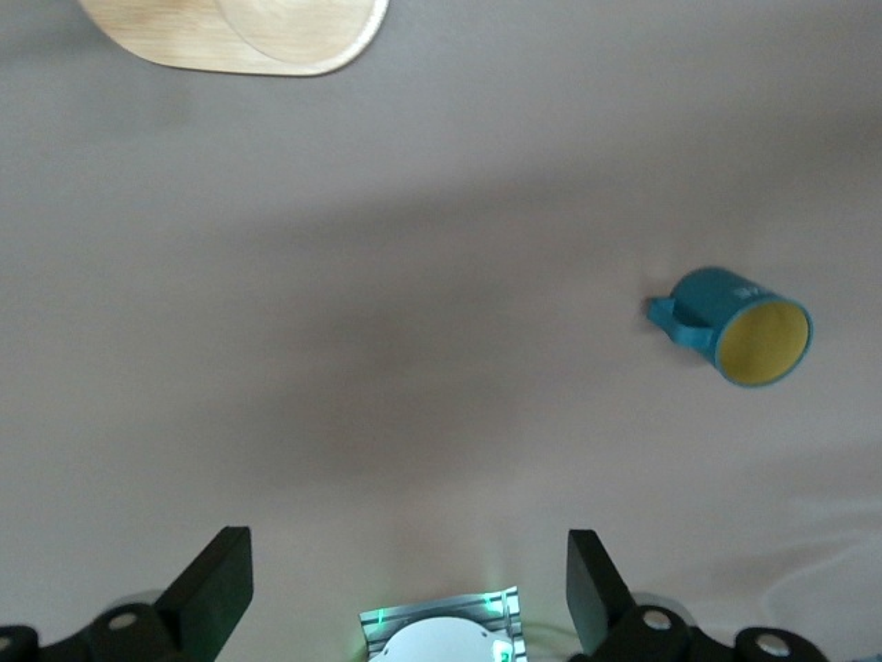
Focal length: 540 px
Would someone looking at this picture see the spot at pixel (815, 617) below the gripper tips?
yes

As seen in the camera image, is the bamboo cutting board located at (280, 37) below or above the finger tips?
above

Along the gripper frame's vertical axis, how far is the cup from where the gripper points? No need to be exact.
up 2 centimeters

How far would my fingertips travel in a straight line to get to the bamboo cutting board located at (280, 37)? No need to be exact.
38 centimeters

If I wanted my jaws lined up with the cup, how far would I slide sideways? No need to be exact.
right 28 centimeters

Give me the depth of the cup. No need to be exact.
46 centimeters

